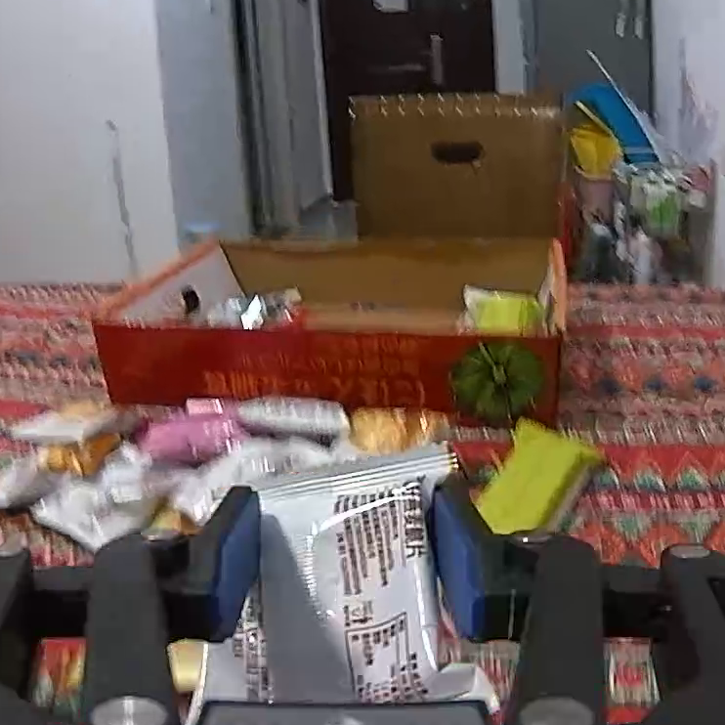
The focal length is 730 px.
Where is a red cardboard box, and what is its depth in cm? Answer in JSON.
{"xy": [373, 339], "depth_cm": 44.9}
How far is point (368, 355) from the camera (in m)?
0.454
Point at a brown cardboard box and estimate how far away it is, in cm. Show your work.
Location: (439, 163)
Edge pixels: (354, 166), (564, 166)
Span in the image = 564 - 354 = 210 px
Actual span ~ 38.0 cm
Distance = focal length * actual span / span in the image = 730 * 38.0 / 210 = 132.1 cm
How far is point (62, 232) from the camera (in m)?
3.101
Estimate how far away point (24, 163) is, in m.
3.029
